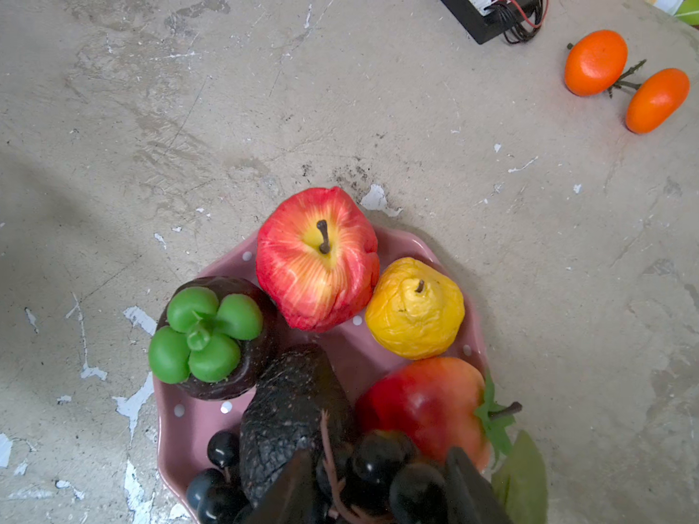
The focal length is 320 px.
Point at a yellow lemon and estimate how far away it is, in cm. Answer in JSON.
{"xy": [416, 309], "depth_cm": 15.9}
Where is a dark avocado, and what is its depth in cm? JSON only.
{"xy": [298, 389], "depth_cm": 15.9}
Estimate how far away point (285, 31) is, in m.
0.28
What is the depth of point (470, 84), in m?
0.28
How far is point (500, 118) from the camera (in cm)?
27.3
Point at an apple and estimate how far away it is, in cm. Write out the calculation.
Position in the image: (317, 261)
Edge pixels: (269, 294), (369, 222)
Apparent size = √((369 − 269)² + (294 − 222)²) = 123 px
Actual size ≈ 6.1 cm
Distance = focal length × actual size ÷ apparent size = 320 × 6.1 ÷ 123 = 15.9 cm
